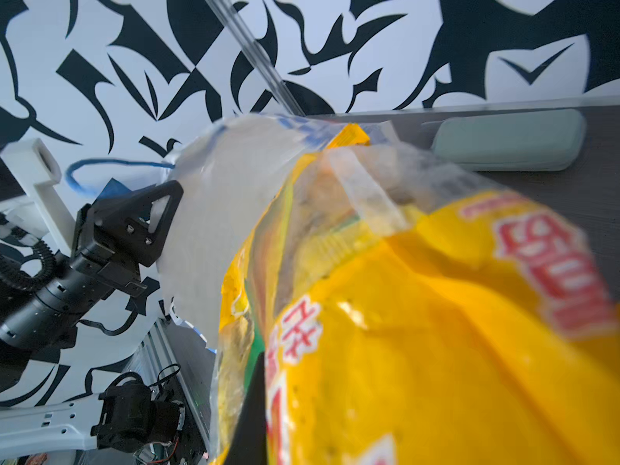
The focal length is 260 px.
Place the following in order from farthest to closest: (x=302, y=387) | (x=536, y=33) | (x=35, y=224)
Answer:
(x=536, y=33) > (x=35, y=224) > (x=302, y=387)

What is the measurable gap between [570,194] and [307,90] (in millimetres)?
626

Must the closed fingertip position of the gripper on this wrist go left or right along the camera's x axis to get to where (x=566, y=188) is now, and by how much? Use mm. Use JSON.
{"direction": "right", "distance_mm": 324}

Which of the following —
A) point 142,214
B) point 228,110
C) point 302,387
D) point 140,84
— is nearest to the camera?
point 302,387

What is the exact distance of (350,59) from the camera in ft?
1.909

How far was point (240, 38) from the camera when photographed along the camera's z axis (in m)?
0.687

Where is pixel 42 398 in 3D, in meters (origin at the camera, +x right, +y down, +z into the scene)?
(-0.653, 0.379, 0.607)

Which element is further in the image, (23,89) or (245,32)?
(245,32)

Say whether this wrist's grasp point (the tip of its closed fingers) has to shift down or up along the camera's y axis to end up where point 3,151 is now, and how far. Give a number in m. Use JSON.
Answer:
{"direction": "up", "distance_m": 0.107}

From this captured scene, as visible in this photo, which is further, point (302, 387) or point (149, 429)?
point (149, 429)

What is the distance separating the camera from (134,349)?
72.2 centimetres

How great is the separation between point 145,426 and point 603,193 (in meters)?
0.717

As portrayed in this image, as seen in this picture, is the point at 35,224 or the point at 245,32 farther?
the point at 245,32

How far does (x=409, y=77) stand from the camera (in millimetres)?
532

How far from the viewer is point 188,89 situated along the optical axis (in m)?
0.653

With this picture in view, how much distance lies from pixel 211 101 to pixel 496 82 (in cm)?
63.6

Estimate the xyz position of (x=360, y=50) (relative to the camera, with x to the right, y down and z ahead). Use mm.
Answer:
(104, -354, 548)

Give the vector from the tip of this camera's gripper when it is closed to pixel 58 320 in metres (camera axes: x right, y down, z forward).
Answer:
(-0.239, 0.028, 0.149)

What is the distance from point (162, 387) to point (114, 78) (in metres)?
0.639

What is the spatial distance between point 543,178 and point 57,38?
854mm

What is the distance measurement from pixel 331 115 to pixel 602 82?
528mm

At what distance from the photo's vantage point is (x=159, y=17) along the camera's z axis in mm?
579

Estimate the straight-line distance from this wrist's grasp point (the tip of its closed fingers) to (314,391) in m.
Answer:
0.039

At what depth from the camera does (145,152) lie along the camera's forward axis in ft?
2.058

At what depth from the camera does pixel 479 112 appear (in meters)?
0.469

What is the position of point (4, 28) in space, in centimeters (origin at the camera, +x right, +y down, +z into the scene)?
(-53.9, -33.8, 44.3)

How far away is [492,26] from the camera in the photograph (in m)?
0.391
